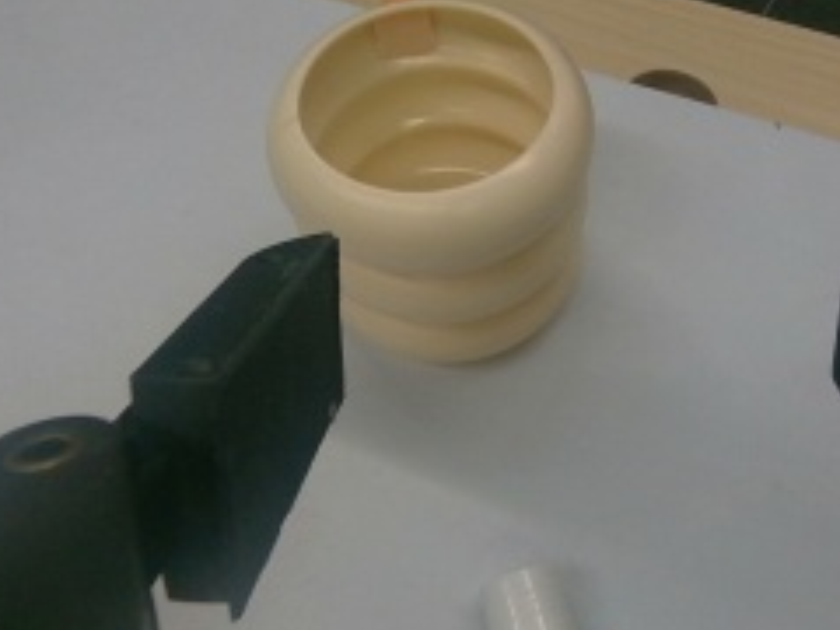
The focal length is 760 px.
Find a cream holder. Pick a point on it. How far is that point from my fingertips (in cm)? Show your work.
Where the fingertips would meet: pixel (579, 295), depth: about 11.2 cm
Cream holder: pixel (432, 124), depth: about 28.2 cm
Forward = object depth - fingertip depth = 28.2 - 11.2 = 17.0 cm
Right of the fingertips: about -4.1 cm
Down from the fingertips: about -5.1 cm
Total distance = sqrt(forward^2 + right^2 + down^2) = sqrt(17.0^2 + (-4.1)^2 + (-5.1)^2) = 18.2 cm
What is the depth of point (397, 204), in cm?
20.7
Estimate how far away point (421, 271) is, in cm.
21.9
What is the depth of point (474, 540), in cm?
25.2
